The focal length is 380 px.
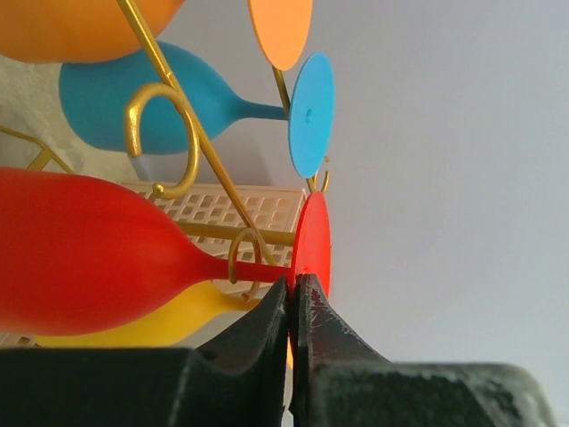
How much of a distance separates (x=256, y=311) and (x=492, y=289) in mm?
592

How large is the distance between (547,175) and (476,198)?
3.33 inches

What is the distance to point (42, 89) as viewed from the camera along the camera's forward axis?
1.477 feet

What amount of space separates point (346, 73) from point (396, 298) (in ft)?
1.331

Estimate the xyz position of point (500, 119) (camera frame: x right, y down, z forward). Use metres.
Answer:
(0.244, -0.106, 0.407)

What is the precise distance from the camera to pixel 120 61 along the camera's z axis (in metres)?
0.263

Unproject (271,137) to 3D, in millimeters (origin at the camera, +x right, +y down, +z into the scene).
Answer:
(-16, -100, 510)

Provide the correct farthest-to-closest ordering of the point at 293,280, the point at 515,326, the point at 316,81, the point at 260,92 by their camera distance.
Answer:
the point at 515,326 > the point at 260,92 > the point at 316,81 > the point at 293,280

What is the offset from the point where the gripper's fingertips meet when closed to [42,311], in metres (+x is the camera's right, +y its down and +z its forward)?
(-0.105, 0.014, 0.016)

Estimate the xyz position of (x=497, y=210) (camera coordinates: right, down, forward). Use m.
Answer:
(0.283, -0.004, 0.482)

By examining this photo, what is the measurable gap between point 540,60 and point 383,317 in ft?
1.630

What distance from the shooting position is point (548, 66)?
14.29 inches

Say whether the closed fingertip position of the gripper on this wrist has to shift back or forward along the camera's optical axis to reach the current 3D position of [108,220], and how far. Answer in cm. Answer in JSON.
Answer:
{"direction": "forward", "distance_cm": 2.0}

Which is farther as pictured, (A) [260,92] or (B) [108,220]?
(A) [260,92]

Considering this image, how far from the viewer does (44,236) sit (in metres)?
0.162

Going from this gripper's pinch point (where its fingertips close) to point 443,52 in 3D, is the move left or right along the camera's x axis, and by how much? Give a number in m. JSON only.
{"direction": "right", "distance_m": 0.159}

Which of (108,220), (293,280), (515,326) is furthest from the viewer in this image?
(515,326)

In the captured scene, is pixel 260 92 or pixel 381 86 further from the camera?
pixel 260 92

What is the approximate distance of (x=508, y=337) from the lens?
64.5 cm

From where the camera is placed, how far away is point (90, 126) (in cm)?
28.3

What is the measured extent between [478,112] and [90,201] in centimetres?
39.9

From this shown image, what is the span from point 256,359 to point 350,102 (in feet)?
1.364

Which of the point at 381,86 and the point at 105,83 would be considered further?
the point at 381,86

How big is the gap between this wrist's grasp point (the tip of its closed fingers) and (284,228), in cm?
30.0

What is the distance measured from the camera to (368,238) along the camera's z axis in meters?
0.580

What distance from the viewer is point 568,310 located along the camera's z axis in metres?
0.560

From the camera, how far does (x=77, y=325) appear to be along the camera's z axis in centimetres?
16.8
